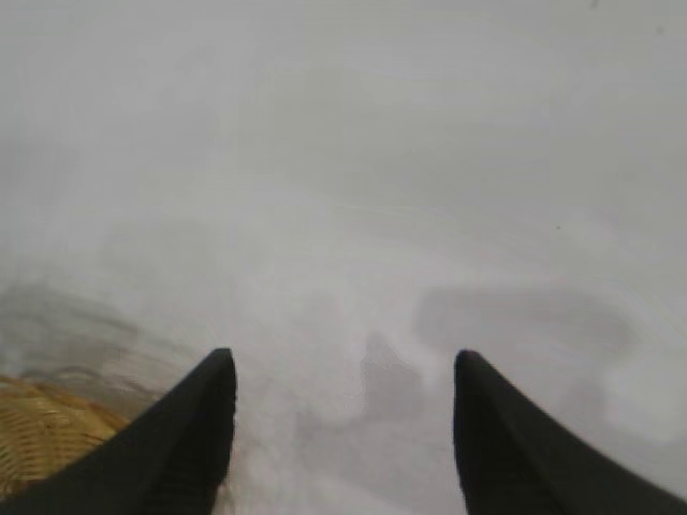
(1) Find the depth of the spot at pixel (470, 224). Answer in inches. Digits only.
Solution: 10
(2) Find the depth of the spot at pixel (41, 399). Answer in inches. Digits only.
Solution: 10
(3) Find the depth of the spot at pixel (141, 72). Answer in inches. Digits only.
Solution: 14
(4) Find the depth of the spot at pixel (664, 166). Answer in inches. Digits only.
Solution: 9
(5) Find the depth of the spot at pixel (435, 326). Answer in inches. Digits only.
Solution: 10
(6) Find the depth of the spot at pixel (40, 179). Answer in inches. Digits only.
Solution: 13
